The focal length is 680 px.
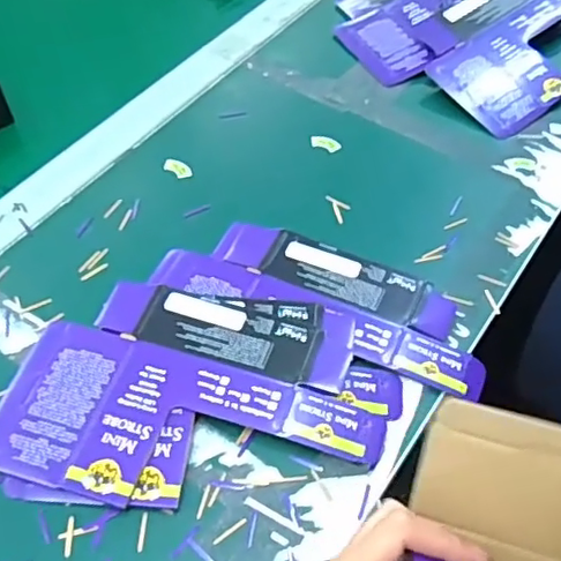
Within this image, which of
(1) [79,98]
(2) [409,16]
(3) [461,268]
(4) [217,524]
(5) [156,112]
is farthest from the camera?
(1) [79,98]

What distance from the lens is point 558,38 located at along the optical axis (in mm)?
620

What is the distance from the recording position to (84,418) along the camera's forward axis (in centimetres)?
38.3

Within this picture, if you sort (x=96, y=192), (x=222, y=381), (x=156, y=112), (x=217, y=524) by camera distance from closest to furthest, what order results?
(x=217, y=524) → (x=222, y=381) → (x=96, y=192) → (x=156, y=112)

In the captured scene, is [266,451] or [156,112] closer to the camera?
[266,451]

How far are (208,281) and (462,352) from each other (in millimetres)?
169

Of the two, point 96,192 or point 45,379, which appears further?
point 96,192

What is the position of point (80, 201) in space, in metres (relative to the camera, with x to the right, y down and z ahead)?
(-0.144, -0.056, 0.501)

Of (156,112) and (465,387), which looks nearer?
(465,387)

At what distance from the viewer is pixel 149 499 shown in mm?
358

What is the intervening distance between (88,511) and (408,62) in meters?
0.44

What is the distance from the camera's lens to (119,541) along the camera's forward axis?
347 millimetres

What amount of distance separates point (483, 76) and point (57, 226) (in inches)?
14.17

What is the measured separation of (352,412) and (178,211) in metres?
0.20

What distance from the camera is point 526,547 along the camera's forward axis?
0.29m

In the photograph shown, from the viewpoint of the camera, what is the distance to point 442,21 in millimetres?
604

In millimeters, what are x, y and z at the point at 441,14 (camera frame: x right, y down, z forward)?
(144, -236, 609)

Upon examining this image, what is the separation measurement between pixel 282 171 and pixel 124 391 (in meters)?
0.21

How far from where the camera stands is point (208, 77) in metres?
0.58

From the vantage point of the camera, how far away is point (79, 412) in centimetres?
38.4

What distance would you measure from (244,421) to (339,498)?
0.07 metres

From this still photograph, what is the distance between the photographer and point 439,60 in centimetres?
57.6

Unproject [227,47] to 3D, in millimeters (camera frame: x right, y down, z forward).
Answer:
(-45, -203, 609)
